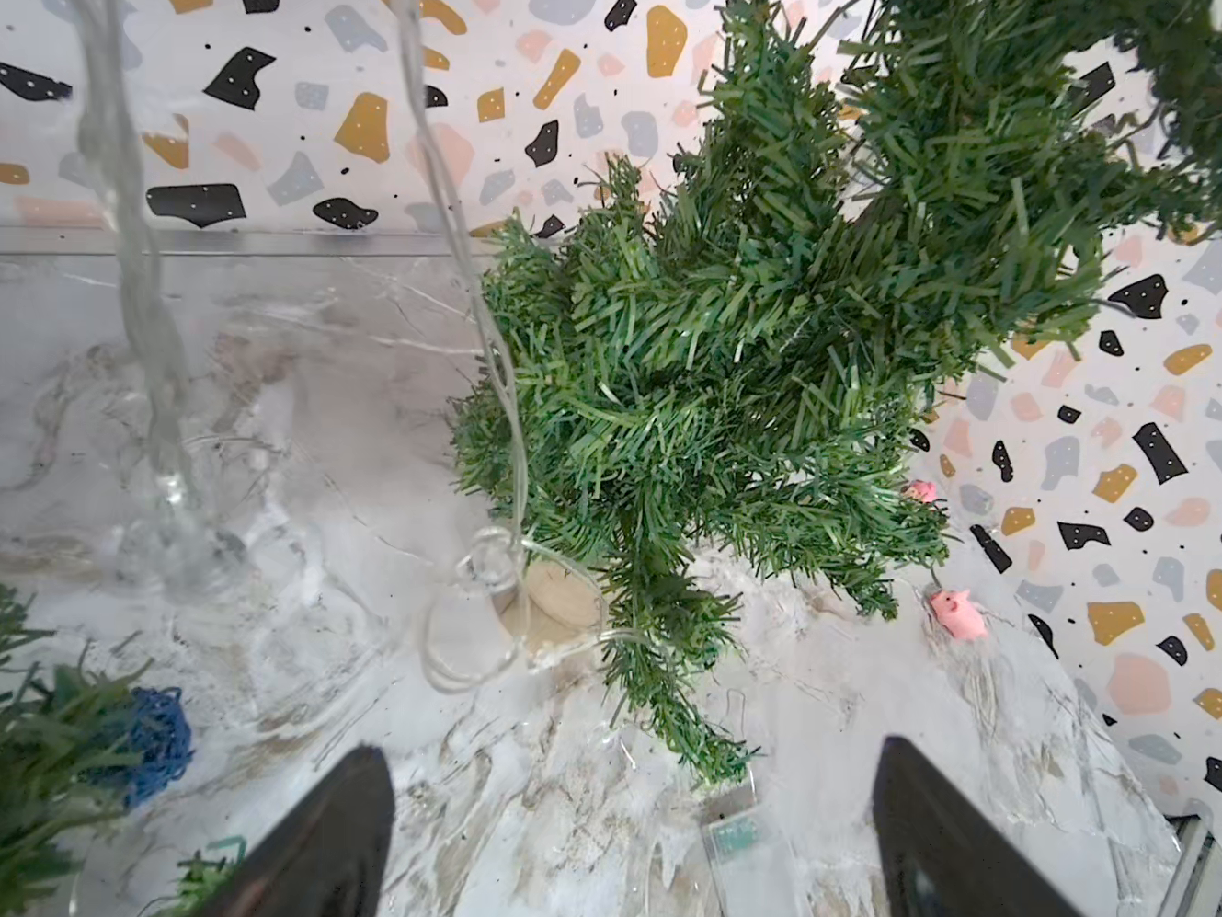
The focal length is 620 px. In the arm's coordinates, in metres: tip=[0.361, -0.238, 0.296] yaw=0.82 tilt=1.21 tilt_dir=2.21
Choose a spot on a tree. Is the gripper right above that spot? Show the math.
Tree: at (719, 346)
Going straight down, the gripper lands at: (368, 910)
Offset right in the image: about 0.048 m
Offset up in the image: about 0.139 m
Image right, in the arm's axes = (cos(yaw), sin(yaw)) = (cos(0.82), sin(0.82)) = (0.682, 0.731)
Image up, in the arm's axes = (-sin(yaw), cos(yaw)) = (-0.731, 0.682)
Move = offset right * image right + offset up * image up = 0.048 * (0.682, 0.731) + 0.139 * (-0.731, 0.682) = (-0.069, 0.130) m
Target = tip + move = (0.361, -0.238) + (-0.069, 0.130) = (0.292, -0.108) m
Length of the move = sqrt((-0.069)^2 + 0.130^2) = 0.147 m
Lined up (within 0.02 m)? 0.147 >= 0.02, so no
